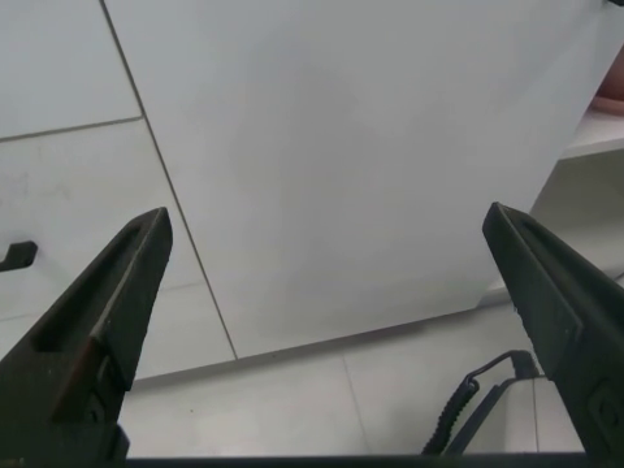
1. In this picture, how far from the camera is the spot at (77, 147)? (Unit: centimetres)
30.1
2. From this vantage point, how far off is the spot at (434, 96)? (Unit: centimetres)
34.8
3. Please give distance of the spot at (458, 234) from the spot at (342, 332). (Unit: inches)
9.5
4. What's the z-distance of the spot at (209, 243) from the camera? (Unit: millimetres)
419
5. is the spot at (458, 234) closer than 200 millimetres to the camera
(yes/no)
no
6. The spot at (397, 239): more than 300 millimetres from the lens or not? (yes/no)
yes
